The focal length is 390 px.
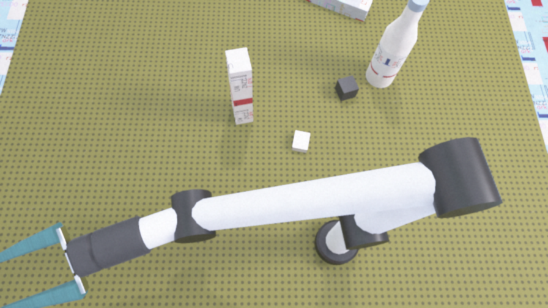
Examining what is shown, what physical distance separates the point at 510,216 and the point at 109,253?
71.2 cm

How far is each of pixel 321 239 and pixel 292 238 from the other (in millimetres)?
60

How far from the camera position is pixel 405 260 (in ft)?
2.310

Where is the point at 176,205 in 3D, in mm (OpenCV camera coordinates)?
(-135, 71, 535)

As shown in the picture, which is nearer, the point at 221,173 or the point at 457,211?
the point at 457,211

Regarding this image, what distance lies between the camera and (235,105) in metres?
0.716

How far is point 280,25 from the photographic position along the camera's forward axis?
88.9cm

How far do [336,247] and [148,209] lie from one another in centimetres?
35.2

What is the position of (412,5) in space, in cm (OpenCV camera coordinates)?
(22.8, -24.5, 63.6)

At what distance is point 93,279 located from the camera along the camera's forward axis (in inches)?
26.44

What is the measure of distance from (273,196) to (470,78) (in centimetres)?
62.5

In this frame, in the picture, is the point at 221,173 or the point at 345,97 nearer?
the point at 221,173

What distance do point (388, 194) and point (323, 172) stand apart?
370 mm

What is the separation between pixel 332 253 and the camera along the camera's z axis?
669 mm

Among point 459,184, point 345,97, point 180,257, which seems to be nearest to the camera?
point 459,184

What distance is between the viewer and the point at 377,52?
0.767m

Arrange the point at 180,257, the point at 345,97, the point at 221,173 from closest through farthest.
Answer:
1. the point at 180,257
2. the point at 221,173
3. the point at 345,97

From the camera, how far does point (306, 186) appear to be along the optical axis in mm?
446

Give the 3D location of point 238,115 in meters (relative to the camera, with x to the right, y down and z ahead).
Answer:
(-0.070, -0.076, 0.754)

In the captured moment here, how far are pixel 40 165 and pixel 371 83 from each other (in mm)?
691

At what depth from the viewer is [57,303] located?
0.523m

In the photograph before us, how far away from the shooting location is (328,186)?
42.8 cm
